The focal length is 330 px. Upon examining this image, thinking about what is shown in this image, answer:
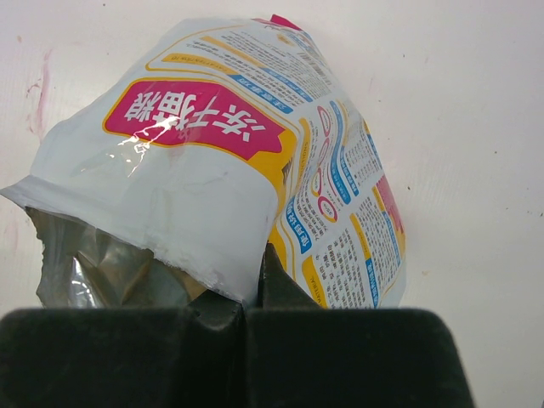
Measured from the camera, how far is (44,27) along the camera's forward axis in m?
0.385

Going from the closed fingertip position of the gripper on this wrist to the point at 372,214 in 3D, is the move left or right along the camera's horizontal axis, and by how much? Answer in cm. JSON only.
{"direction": "right", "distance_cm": 8.1}

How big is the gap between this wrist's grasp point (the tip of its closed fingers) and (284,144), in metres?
0.049

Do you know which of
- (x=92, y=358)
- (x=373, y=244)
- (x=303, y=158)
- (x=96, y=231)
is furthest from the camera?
(x=373, y=244)

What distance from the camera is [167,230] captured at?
0.111 meters

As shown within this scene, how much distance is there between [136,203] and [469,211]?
1.376ft

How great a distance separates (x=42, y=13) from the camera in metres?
0.383

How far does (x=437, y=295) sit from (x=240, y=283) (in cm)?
40.6

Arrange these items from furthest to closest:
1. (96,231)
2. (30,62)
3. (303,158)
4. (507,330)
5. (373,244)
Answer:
(507,330), (30,62), (373,244), (303,158), (96,231)

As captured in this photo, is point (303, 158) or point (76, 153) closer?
point (76, 153)

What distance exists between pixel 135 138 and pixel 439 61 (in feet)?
1.295

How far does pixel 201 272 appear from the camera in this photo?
101mm

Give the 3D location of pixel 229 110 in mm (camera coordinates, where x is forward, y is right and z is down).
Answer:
(146, -19, -41)

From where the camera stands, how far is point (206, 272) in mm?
102

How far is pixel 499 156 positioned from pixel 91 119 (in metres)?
0.450

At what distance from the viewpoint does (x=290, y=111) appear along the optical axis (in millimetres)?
170

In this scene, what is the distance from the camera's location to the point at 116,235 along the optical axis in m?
0.117

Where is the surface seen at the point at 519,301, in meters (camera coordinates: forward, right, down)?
(0.429, 0.320, 0.124)

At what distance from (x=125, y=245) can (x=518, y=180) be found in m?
0.471

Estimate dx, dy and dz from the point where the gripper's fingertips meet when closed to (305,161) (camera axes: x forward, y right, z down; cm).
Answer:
(2.7, 2.2, -4.3)

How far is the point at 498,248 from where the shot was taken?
42.3 centimetres

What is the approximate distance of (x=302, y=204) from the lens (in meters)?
0.184

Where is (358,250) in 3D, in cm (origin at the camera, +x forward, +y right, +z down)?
(22.2, 5.6, 3.0)

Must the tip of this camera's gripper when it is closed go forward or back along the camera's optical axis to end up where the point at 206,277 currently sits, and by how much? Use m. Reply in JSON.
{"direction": "back", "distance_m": 0.048}

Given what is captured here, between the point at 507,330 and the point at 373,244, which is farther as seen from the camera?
the point at 507,330

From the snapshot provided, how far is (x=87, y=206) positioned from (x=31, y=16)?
396 millimetres

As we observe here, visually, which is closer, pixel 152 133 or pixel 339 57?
pixel 152 133
